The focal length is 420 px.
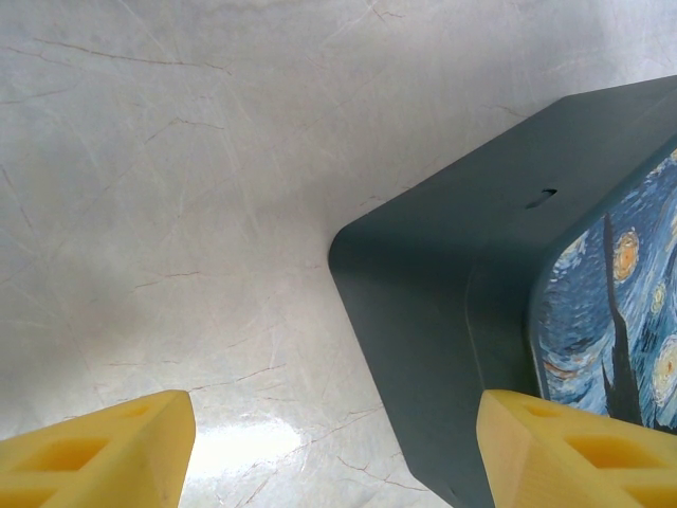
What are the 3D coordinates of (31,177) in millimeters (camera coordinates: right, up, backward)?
(-69, 18, -94)

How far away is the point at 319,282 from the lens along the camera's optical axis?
0.461 feet

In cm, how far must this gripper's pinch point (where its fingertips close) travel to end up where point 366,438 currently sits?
8.0

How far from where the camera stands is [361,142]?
14.3 cm

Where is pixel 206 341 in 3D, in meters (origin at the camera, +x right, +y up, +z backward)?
(-0.037, -0.025, -0.122)

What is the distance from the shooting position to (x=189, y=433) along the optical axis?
0.09 meters

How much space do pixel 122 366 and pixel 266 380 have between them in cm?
4.4

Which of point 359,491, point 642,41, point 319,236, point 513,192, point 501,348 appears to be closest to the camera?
point 501,348

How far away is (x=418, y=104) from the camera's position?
0.15m

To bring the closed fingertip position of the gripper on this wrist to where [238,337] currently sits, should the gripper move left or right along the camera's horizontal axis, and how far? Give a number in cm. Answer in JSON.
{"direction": "left", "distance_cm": 3.0}

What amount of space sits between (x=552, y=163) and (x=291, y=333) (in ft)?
0.32

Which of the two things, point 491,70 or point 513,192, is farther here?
point 491,70

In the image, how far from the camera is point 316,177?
0.441 ft

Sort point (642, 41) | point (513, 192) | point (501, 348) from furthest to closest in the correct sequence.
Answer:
point (642, 41), point (513, 192), point (501, 348)

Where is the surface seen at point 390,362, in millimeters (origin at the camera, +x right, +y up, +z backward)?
(19, -35, -138)

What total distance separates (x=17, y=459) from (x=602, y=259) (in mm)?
116

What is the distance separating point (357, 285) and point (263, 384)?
44 millimetres

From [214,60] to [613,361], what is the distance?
13.0 centimetres

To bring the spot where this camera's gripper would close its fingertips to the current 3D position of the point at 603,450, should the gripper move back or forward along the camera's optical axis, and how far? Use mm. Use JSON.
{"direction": "back", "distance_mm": 22}

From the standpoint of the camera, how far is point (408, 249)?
0.11 meters

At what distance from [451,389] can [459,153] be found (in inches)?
3.90

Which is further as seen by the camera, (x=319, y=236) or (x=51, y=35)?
(x=319, y=236)

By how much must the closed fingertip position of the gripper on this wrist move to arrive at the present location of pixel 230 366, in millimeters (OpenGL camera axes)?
(-32, 1, -34)

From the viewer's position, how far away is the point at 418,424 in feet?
0.47

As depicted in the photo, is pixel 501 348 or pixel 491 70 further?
pixel 491 70

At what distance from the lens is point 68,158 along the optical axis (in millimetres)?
97

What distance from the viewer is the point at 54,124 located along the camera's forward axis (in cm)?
9.5
